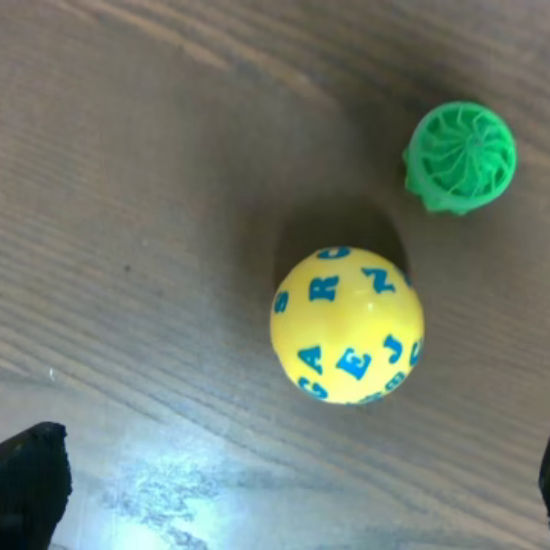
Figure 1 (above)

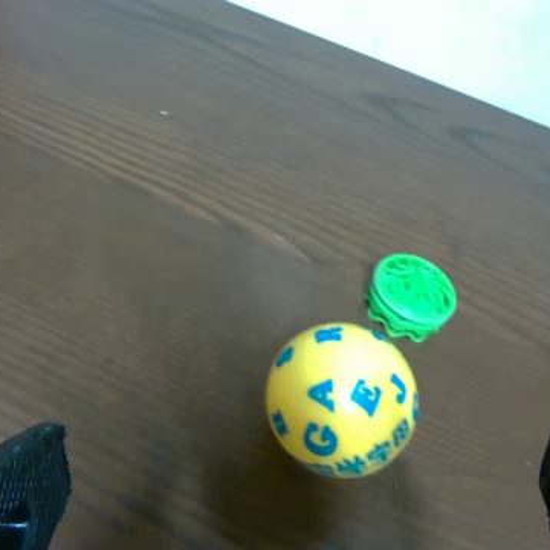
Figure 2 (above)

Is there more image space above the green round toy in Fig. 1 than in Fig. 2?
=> no
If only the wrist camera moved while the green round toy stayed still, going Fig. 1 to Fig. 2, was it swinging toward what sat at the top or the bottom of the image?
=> the top
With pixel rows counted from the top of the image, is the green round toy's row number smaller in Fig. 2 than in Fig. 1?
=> no
